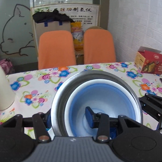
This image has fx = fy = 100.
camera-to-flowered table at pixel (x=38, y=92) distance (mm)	433
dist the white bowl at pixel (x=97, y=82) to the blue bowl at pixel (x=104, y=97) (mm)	32
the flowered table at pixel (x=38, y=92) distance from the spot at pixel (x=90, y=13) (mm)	1295
